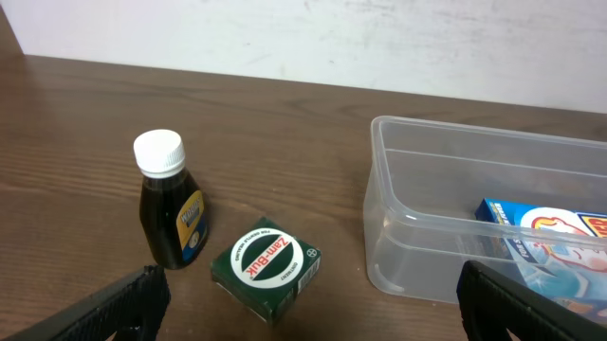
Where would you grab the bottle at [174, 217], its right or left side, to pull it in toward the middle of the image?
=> right
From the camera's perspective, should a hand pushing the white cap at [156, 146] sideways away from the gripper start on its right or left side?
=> right
